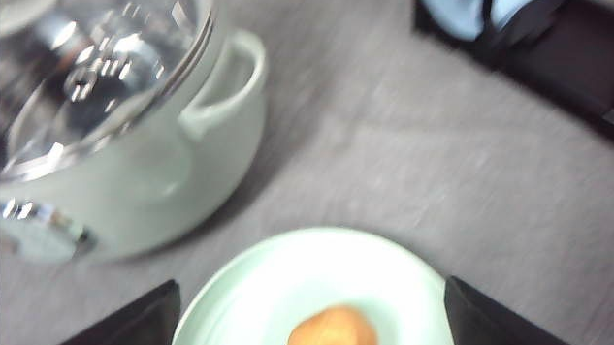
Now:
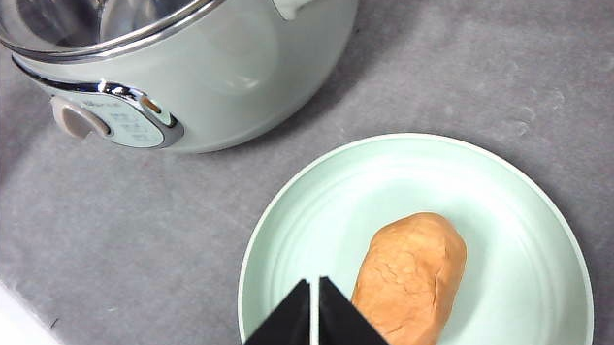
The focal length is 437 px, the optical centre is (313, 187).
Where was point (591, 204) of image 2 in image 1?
[480, 283]
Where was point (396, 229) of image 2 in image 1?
[310, 324]
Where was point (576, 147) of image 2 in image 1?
[462, 233]
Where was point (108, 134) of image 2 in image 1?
[13, 253]
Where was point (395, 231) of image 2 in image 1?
[310, 326]
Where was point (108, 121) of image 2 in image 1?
[15, 237]
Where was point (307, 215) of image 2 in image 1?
[227, 315]
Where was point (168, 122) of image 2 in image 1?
[79, 234]
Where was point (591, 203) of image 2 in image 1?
[480, 281]
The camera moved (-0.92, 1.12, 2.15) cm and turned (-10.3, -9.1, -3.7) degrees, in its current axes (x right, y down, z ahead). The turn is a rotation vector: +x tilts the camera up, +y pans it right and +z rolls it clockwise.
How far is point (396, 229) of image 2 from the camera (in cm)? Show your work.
Match in image 1: (310, 324)
Lens distortion: small
Without the rotation = (310, 324) rotated by (10.3, 9.1, 3.7) degrees = (373, 244)
Disparity in x = 373 − 396 = -23 px
Pixels from centre = 373 − 313 = 60 px
Depth = (focal length × move right − pixels from centre × move ahead) ÷ disparity = (437 × (-0.92) − 60 × 2.15) ÷ (-23) = (-402.04 − 129) ÷ (-23) = -531.04 ÷ (-23) = 23.1 cm
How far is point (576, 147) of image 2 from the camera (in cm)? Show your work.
Match in image 1: (462, 233)
Lens distortion: small
Without the rotation = (462, 233) rotated by (10.3, 9.1, 3.7) degrees = (543, 167)
Disparity in x = 543 − 576 = -33 px
Pixels from centre = 543 − 313 = 230 px
Depth = (focal length × move right − pixels from centre × move ahead) ÷ disparity = (437 × (-0.92) − 230 × 2.15) ÷ (-33) = (-402.04 − 494.5) ÷ (-33) = -896.54 ÷ (-33) = 27.2 cm
